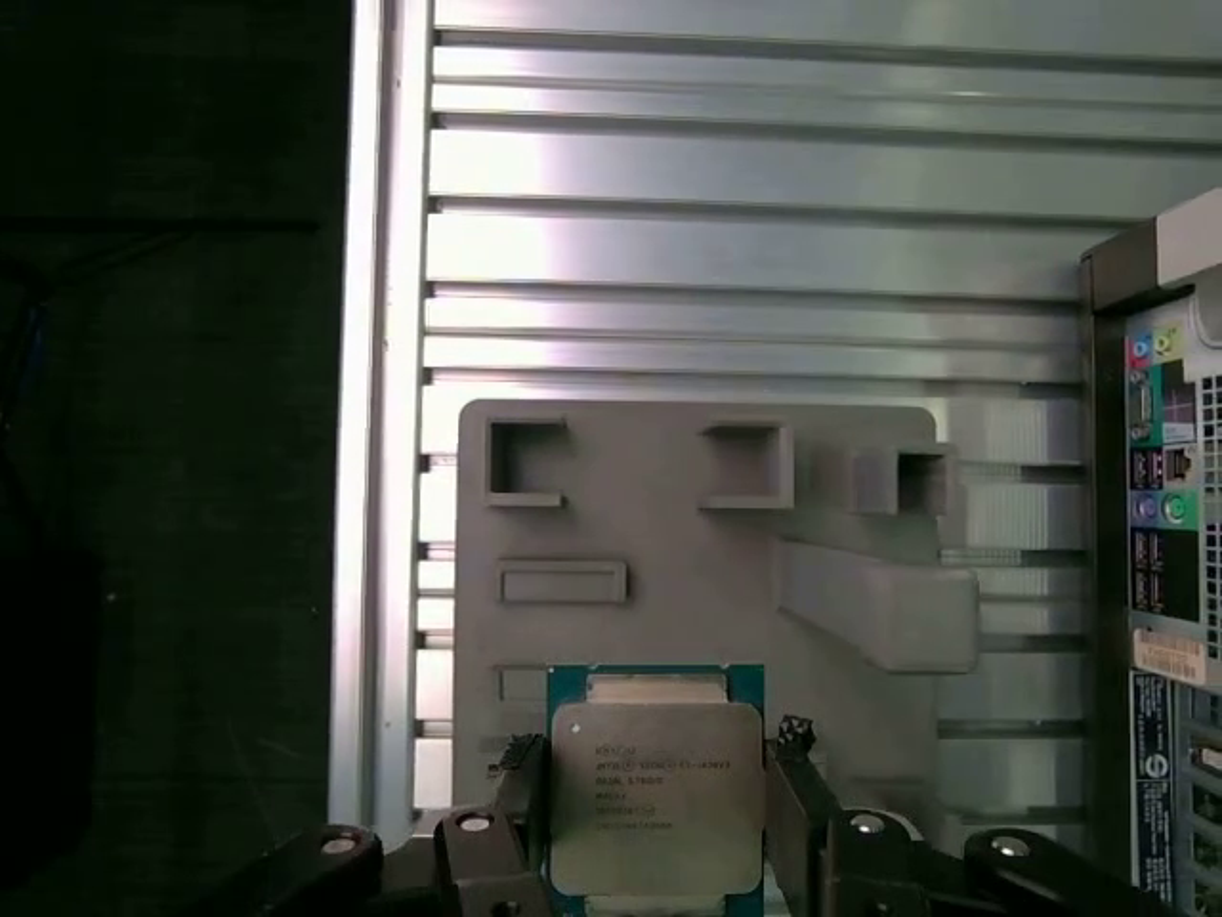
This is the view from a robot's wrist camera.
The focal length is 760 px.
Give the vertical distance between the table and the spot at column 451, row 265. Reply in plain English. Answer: The spot at column 451, row 265 is 0.000 meters above the table.
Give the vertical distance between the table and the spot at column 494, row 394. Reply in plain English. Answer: Measured up from the table, the spot at column 494, row 394 is at 0.000 meters.
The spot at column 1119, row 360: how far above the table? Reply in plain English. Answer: Relative to the table, the height of the spot at column 1119, row 360 is 0.016 meters.
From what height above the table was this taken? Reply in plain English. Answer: The lens's height over the table is 0.345 meters.
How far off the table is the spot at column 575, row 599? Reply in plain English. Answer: Relative to the table, the height of the spot at column 575, row 599 is 0.015 meters.
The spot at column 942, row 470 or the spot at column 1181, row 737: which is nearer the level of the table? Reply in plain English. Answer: The one that's lower is the spot at column 1181, row 737.
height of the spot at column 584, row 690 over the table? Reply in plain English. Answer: The spot at column 584, row 690 is 0.185 meters above the table.
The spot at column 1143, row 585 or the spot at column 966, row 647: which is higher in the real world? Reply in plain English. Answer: Of the spot at column 1143, row 585 and the spot at column 966, row 647, the spot at column 966, row 647 is higher.
